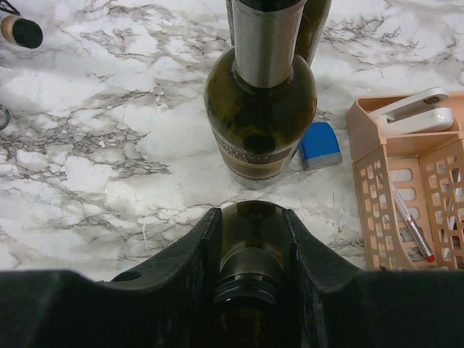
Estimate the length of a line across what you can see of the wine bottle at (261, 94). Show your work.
Actual span ≈ 6.8 cm
Endpoints: (204, 94), (315, 94)
Span in the image = 315 - 204 = 111 px
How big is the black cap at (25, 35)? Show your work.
Actual span ≈ 2.7 cm
Endpoints: (23, 45), (31, 20)
Span in the image = √((31 - 23)² + (45 - 20)²) = 26 px
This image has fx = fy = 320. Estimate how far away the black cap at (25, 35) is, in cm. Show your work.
Depth = focal length × actual span / span in the image = 320 × 2.7 / 26 = 33.2 cm
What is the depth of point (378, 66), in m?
0.41
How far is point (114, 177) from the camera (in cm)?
37.2
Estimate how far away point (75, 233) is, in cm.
35.8
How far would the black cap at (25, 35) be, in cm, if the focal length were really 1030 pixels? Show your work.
Depth = focal length × actual span / span in the image = 1030 × 2.7 / 26 = 107.0 cm
